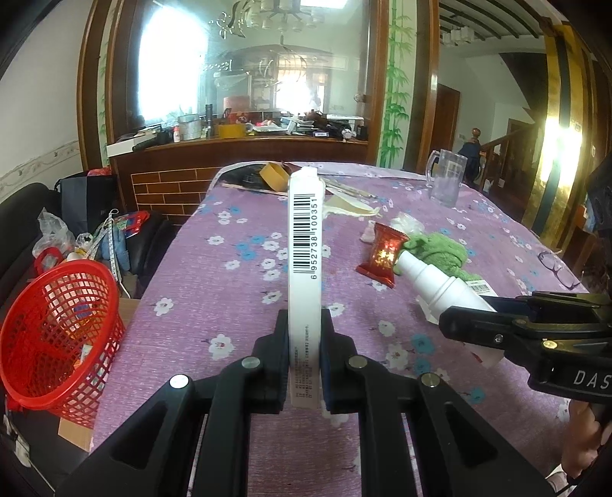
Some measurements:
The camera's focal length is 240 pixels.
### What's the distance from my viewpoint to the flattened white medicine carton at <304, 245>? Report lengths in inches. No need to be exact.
Estimated at 4 inches.

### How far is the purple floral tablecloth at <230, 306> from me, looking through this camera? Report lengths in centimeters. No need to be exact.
It's 23 centimeters away.

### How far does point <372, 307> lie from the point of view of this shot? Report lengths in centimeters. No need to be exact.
24 centimeters, roughly.

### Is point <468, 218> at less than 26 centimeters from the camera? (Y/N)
N

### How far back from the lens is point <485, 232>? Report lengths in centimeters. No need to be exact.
It's about 44 centimeters away.

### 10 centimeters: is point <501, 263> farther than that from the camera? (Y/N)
Y

